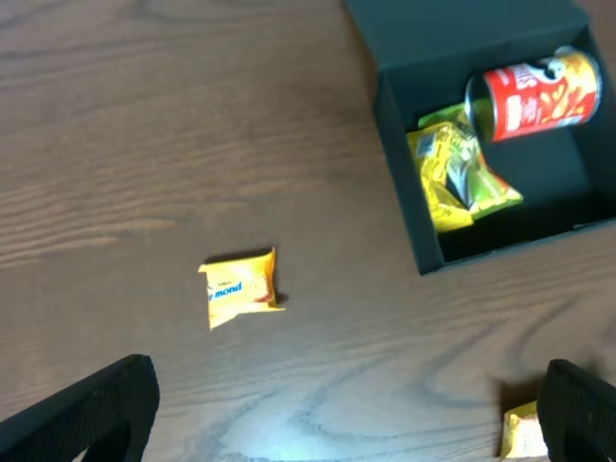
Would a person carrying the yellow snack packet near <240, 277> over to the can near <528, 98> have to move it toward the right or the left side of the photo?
right

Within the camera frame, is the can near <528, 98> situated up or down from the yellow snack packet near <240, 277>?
up

